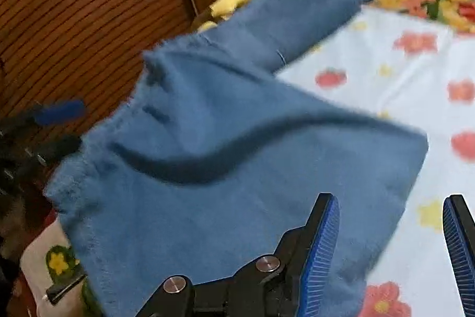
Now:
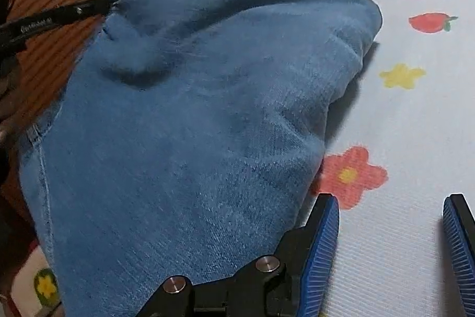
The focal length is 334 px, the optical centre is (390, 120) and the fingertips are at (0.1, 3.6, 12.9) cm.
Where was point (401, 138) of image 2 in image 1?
[427, 282]
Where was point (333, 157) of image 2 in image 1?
[371, 287]
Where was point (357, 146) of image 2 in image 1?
[391, 281]
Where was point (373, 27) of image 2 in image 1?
[419, 167]
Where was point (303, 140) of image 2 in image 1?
[352, 290]
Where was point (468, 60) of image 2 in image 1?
out of view
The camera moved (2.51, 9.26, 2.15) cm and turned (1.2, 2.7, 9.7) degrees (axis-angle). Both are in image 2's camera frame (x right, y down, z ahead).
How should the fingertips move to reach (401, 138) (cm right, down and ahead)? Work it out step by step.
Match in image 1: (427, 282)
Lens distortion: too large to triangulate
Depth ≈ 17.3 cm
Right of the camera = (x − centre x) × depth ÷ focal length = (401 − 390) × 17.3 ÷ 334 = 0.6 cm
Down from the camera = (y − centre y) × depth ÷ focal length = (138 − 120) × 17.3 ÷ 334 = 0.9 cm
Offset = (right, down, depth) − fingertips = (0.6, 0.9, 17.3) − (0.1, 3.6, 12.9) = (0.5, -2.7, 4.4) cm
Would closing now pinch that exact spot? no
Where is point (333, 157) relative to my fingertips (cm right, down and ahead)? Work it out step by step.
Match in image 1: (371, 287)
Lens distortion: too large to triangulate
Depth ≈ 17.0 cm
Right of the camera = (x − centre x) × depth ÷ focal length = (333 − 390) × 17.0 ÷ 334 = -2.9 cm
Down from the camera = (y − centre y) × depth ÷ focal length = (157 − 120) × 17.0 ÷ 334 = 1.9 cm
Offset = (right, down, depth) − fingertips = (-2.9, 1.9, 17.0) − (0.1, 3.6, 12.9) = (-3.0, -1.7, 4.1) cm
Would closing now pinch that exact spot? no
